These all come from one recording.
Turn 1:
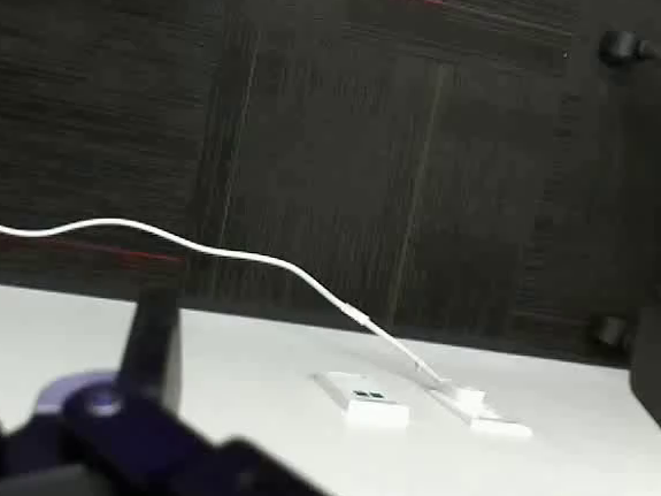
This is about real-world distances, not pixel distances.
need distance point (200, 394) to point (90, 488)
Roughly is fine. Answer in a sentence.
Point (200, 394) and point (90, 488) sit about 0.8 meters from each other.

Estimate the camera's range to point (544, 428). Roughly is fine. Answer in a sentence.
The picture puts point (544, 428) at a depth of 1.1 meters.

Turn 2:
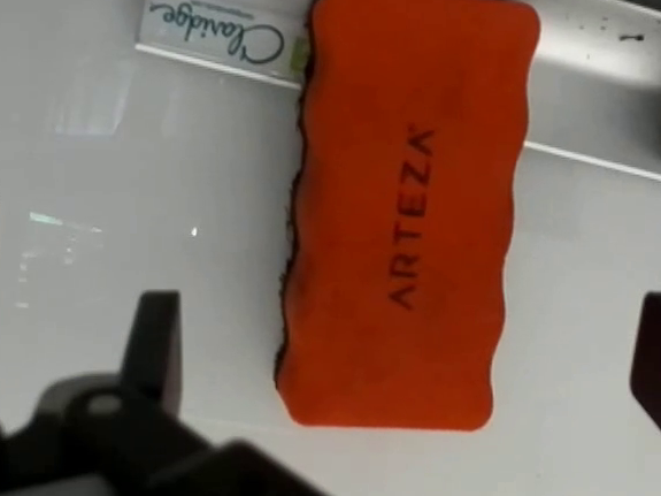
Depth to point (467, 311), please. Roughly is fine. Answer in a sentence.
The z-distance from the camera to point (467, 311) is 0.2 meters.

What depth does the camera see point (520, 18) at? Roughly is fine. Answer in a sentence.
Relative to the camera, point (520, 18) sits at a depth of 0.2 meters.

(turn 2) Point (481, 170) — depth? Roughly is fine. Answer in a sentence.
The z-distance from the camera to point (481, 170) is 0.2 meters.

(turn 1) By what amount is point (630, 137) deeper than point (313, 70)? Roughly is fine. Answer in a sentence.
The depth of point (630, 137) exceeds that of point (313, 70) by 0.2 meters.

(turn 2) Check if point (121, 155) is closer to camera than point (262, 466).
No

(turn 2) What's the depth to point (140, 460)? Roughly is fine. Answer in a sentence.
From where the picture was taken, point (140, 460) is about 0.1 meters away.

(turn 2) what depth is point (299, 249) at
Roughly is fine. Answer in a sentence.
The distance from the camera to point (299, 249) is 0.2 meters.

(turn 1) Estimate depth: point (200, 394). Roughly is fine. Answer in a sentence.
The z-distance from the camera to point (200, 394) is 0.9 meters.

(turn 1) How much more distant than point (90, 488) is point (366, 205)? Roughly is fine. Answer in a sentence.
The depth of point (366, 205) exceeds that of point (90, 488) by 1.3 meters.

